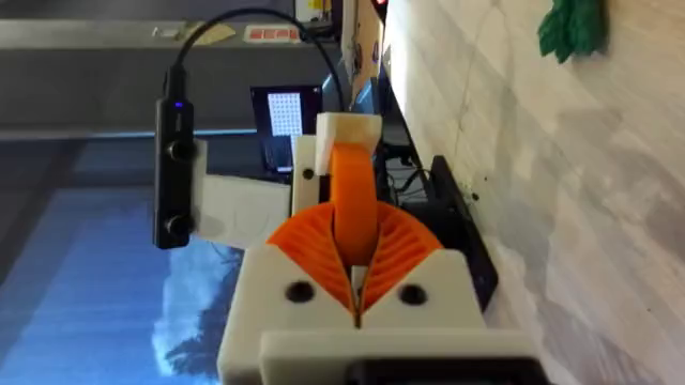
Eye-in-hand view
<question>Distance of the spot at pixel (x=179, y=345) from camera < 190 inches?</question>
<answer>yes</answer>
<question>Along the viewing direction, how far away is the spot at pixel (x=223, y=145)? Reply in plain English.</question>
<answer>The distance from the camera to the spot at pixel (x=223, y=145) is 121.2 inches.</answer>
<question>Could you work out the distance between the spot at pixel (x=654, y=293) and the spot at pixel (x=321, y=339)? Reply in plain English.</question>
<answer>The actual distance between the spot at pixel (x=654, y=293) and the spot at pixel (x=321, y=339) is close to 7.8 inches.</answer>
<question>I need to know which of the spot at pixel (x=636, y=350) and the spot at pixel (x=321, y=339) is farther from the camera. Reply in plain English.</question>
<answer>In this photo, of the spot at pixel (x=636, y=350) and the spot at pixel (x=321, y=339), the more distant one is the spot at pixel (x=636, y=350).</answer>
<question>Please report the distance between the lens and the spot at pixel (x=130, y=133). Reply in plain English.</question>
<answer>The spot at pixel (x=130, y=133) sits 117.6 inches from the camera.</answer>
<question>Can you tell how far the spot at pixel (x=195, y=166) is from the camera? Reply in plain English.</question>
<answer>From where the picture was taken, the spot at pixel (x=195, y=166) is about 13.0 inches away.</answer>
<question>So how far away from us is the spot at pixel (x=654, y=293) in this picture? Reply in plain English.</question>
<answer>The spot at pixel (x=654, y=293) sits 8.2 inches from the camera.</answer>
